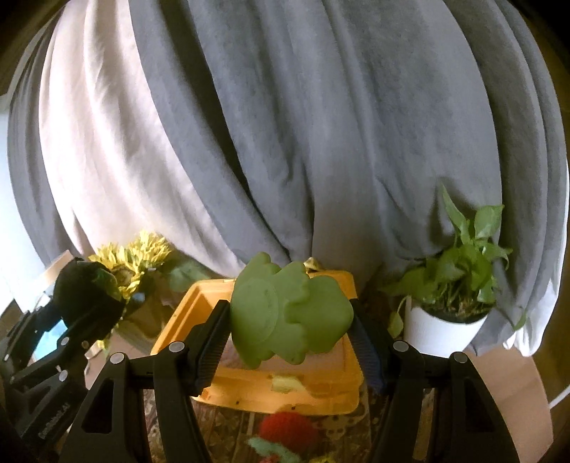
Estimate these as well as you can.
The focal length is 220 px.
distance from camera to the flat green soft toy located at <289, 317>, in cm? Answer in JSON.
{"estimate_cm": 9.0}
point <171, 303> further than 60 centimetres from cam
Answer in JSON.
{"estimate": false}
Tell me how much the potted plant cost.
Can't tell from the photo
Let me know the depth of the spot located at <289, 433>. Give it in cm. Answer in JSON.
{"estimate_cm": 20.6}
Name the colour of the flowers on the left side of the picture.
Yellow
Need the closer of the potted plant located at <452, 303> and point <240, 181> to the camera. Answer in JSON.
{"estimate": "potted plant located at <452, 303>"}
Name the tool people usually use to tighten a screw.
A screwdriver
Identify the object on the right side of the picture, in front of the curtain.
It is a leafy green plant in a white pot.
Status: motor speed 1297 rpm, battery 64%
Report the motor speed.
1297 rpm
